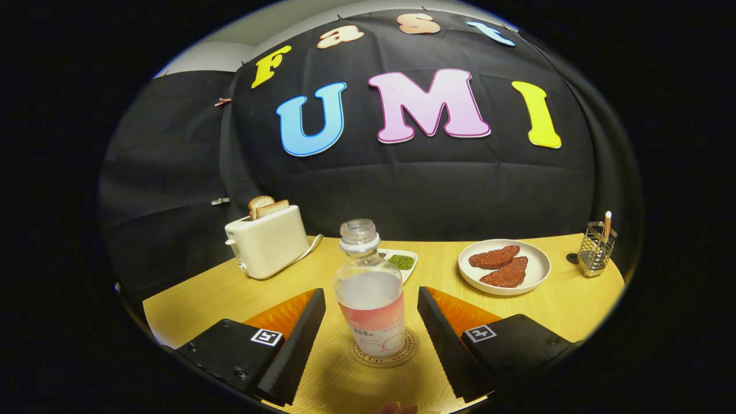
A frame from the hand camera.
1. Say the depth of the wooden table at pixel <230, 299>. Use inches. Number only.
11.7
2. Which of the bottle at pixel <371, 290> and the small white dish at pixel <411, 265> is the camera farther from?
small white dish
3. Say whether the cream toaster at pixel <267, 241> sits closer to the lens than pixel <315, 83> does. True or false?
true
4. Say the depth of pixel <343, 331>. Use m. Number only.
0.223
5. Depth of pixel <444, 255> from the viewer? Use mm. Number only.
421
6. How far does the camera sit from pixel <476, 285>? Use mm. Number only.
258
